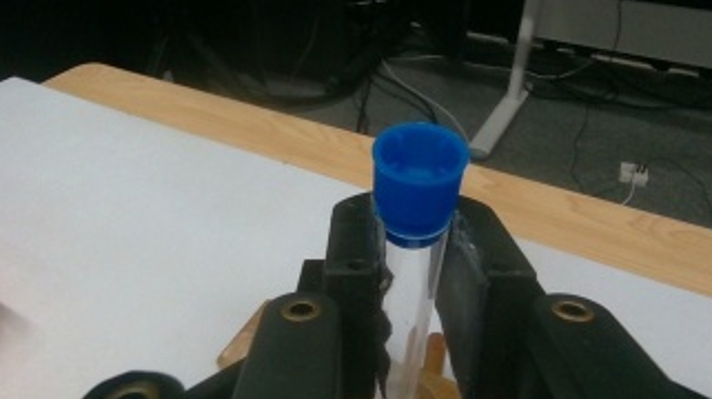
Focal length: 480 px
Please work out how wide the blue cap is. about 1.3 centimetres
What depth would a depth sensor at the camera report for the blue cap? about 8.0 centimetres
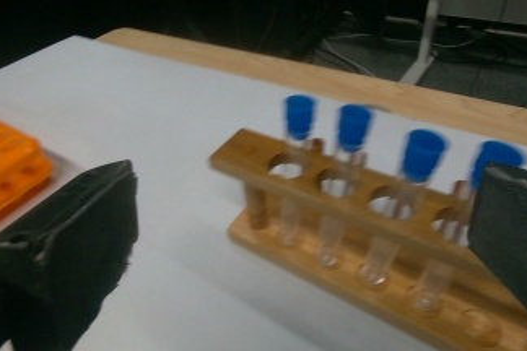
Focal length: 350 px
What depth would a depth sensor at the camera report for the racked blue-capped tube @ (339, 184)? about 18.5 centimetres
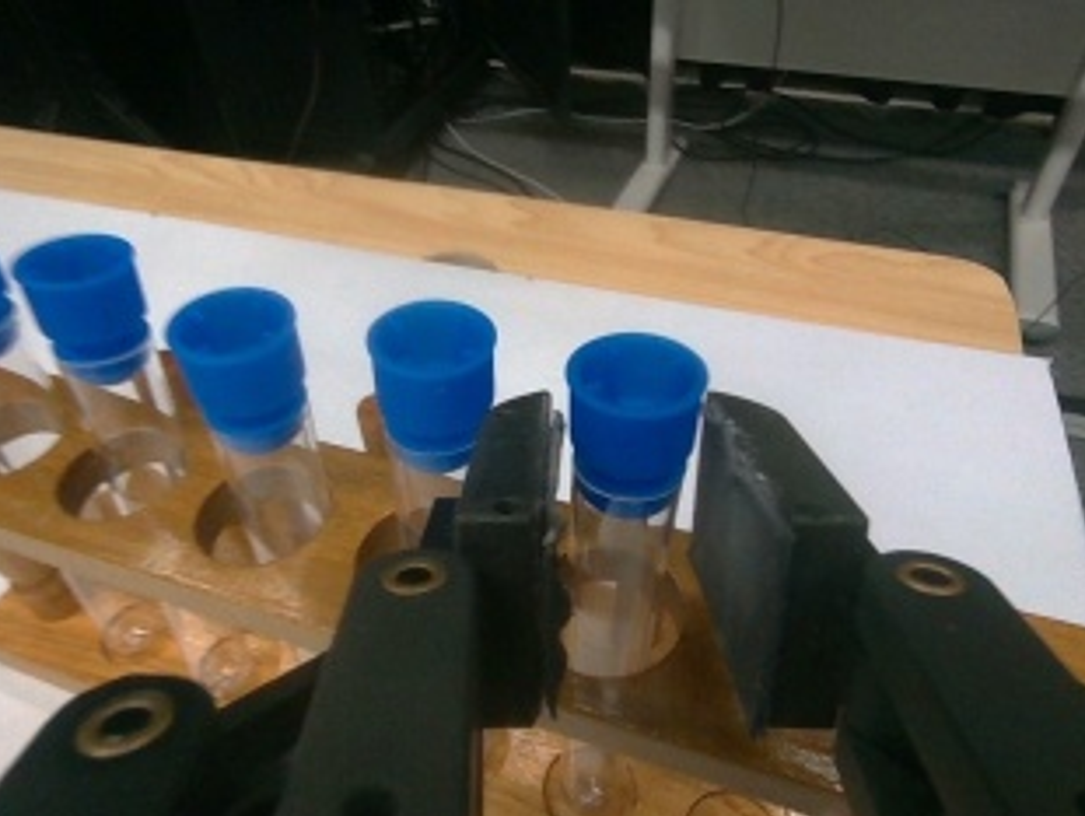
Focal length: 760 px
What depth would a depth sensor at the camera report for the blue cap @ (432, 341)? about 9.9 centimetres
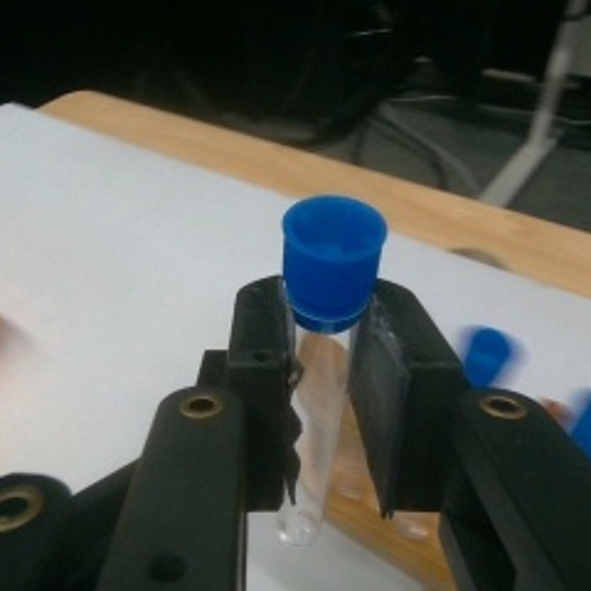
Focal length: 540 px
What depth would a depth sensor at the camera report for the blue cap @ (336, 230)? about 7.6 centimetres
